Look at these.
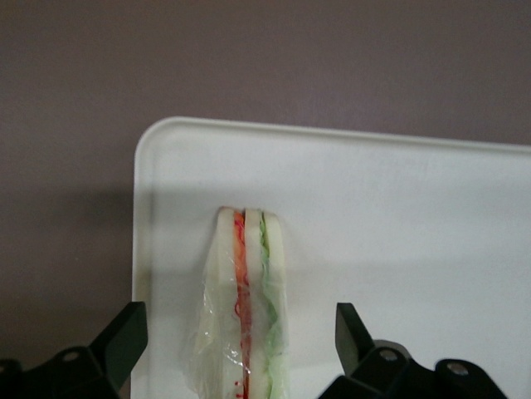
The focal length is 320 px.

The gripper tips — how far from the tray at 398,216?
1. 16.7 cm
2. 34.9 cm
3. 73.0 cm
1.
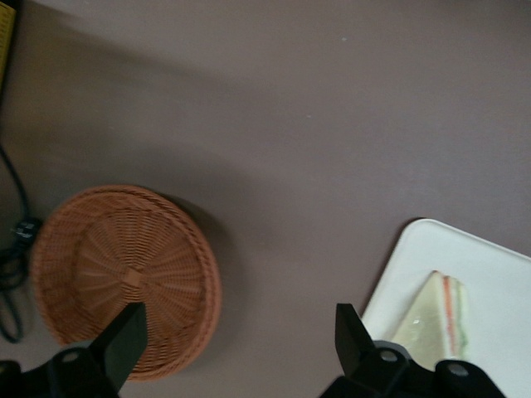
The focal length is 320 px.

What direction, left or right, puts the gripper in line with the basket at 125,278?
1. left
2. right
1.
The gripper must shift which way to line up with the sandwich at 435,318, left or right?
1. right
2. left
1.
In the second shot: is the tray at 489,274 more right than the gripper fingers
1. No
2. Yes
2.
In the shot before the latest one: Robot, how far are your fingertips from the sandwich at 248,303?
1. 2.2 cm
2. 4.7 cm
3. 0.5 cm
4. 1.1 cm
2.
